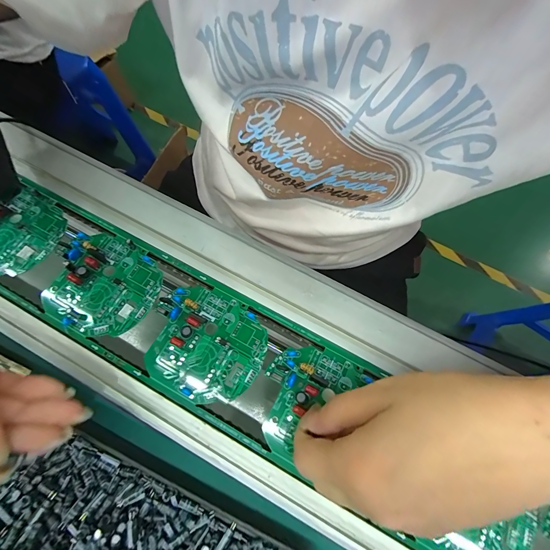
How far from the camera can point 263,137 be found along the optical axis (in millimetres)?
246

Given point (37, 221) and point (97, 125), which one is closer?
point (37, 221)

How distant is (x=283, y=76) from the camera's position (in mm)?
205

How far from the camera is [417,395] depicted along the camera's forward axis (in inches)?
5.74

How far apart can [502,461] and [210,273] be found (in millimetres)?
213

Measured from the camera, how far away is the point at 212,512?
168 millimetres

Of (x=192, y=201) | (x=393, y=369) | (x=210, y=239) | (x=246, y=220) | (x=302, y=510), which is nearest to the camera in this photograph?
(x=302, y=510)

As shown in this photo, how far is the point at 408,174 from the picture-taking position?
0.23 metres

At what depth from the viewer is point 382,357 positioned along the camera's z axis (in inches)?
9.12

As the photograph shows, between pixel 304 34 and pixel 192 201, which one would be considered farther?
pixel 192 201

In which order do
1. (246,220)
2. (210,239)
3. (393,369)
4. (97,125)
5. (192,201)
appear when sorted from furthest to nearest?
(97,125) → (192,201) → (246,220) → (210,239) → (393,369)

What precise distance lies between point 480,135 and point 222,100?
0.647 ft

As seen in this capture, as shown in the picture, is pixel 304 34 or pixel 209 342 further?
pixel 209 342

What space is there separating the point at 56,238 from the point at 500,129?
0.35 meters

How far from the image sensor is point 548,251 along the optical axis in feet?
3.34

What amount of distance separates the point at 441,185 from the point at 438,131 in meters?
0.04

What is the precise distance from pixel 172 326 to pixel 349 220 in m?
0.18

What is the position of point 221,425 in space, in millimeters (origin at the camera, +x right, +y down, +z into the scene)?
(-39, 109, 216)

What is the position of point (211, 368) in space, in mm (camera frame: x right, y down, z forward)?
(-49, 73, 230)

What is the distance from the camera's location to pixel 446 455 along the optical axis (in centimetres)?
13.0

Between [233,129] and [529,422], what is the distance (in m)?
0.28

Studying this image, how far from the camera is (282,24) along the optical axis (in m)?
0.18

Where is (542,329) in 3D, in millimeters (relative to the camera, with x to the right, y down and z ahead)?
(624, 127, 692)
